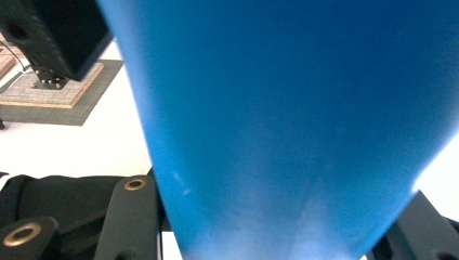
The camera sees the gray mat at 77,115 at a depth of 118.4 cm.
